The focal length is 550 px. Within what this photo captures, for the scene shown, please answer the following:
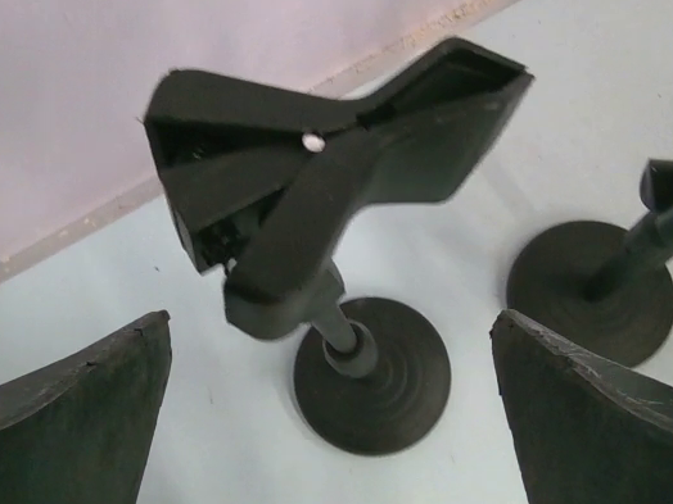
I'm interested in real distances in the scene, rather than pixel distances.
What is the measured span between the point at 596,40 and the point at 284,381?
1.218 ft

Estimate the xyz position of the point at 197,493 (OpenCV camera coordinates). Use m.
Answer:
(-0.098, 0.169, 0.385)

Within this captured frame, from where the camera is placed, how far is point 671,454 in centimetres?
7.0

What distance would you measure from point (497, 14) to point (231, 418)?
39.7 cm

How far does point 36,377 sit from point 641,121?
452 millimetres

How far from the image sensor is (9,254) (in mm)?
468

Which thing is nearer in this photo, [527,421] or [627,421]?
[627,421]

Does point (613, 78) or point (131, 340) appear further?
point (613, 78)

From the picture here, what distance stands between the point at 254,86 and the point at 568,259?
0.330 metres

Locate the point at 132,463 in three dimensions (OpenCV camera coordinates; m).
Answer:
(-0.045, 0.047, 0.121)

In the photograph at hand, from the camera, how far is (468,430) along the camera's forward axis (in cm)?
37.2

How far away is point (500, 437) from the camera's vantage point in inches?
14.48

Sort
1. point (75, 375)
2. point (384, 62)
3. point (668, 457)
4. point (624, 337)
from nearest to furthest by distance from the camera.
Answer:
point (668, 457) → point (75, 375) → point (624, 337) → point (384, 62)

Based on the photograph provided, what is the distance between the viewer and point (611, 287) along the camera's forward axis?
353mm

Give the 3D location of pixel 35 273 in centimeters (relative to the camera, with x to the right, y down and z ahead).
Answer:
(-25.0, 1.8, 45.7)

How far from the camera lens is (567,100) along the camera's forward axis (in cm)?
43.9

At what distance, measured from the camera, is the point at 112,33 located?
343 mm

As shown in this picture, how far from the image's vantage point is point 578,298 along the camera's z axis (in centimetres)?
37.3

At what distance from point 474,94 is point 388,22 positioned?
1.245ft

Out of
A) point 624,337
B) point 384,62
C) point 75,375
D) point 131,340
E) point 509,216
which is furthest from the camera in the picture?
point 384,62

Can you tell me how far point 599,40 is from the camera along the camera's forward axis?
452 mm

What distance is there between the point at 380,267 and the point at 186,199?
32.6 centimetres

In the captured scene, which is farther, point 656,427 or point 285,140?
point 285,140
